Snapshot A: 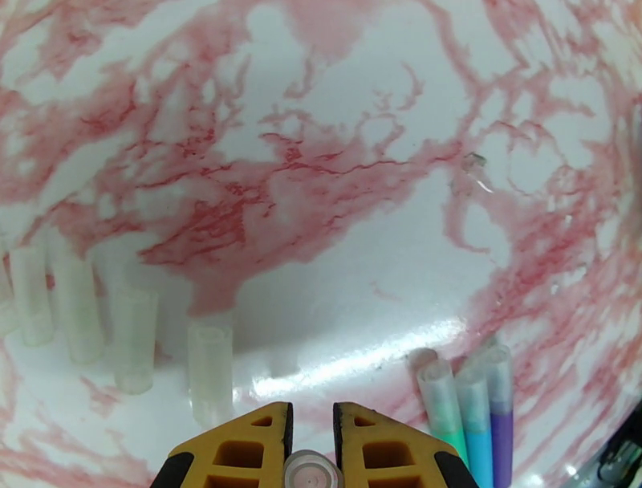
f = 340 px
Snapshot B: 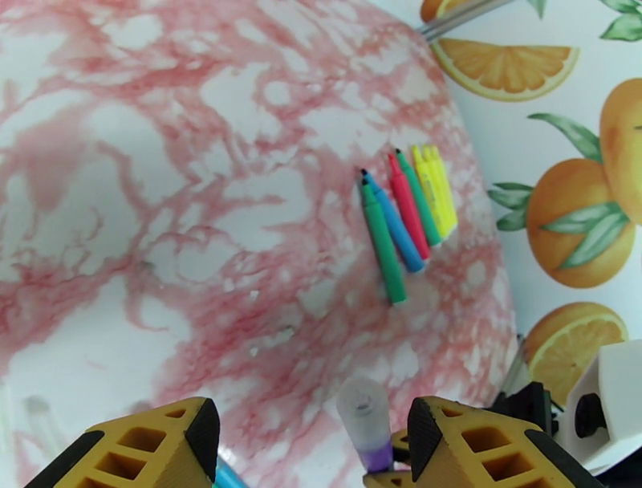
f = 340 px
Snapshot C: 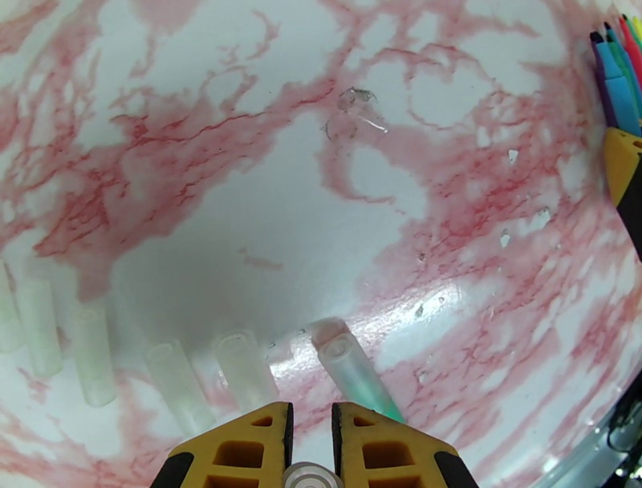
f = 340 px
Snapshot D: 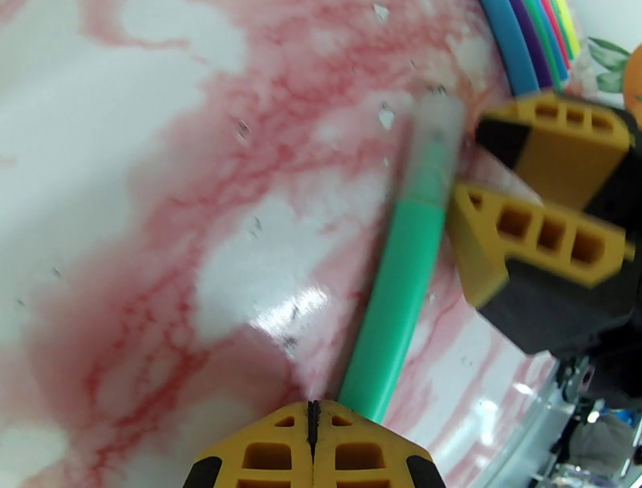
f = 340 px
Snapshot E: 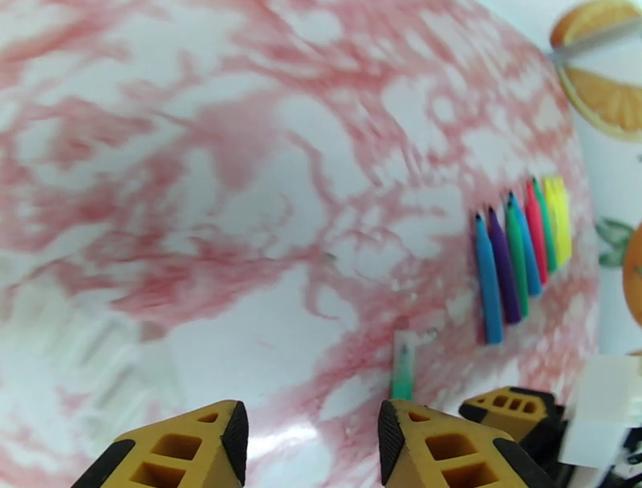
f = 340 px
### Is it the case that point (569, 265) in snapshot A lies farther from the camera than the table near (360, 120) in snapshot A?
yes

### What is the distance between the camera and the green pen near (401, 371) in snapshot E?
Its depth is about 22.7cm.

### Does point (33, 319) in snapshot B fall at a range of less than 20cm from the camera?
yes

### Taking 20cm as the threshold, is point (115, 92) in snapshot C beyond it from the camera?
no

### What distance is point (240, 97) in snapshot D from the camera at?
Point (240, 97) in snapshot D sits about 6.9cm away.

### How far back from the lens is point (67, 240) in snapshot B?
Approximately 14.5cm.

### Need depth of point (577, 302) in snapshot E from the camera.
Roughly 40.5cm from the viewpoint.

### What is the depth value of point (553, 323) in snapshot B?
59.8cm from the camera.

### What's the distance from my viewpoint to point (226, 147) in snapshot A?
Point (226, 147) in snapshot A sits about 10.2cm away.

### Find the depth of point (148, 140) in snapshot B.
That's 18.7cm.

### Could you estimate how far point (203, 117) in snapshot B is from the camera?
Roughly 21.6cm.

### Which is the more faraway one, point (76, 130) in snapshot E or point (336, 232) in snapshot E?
Point (336, 232) in snapshot E.

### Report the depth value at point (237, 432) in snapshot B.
Estimated at 18.9cm.

